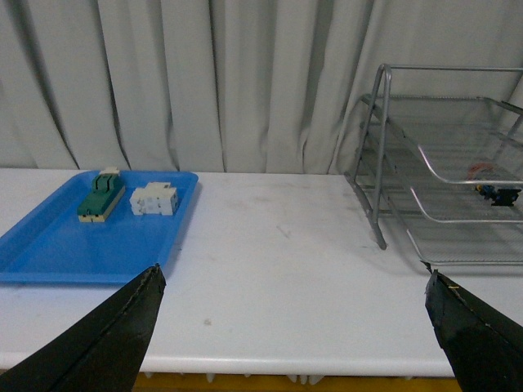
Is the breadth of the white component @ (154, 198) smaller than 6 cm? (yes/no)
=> no
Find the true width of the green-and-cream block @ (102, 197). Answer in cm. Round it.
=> About 5 cm, judging by the image.
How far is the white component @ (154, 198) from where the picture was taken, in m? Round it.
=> The camera is 0.58 m from the white component @ (154, 198).
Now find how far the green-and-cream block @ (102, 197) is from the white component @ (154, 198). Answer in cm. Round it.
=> That's roughly 10 cm.
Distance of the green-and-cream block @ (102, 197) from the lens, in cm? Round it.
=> About 59 cm.
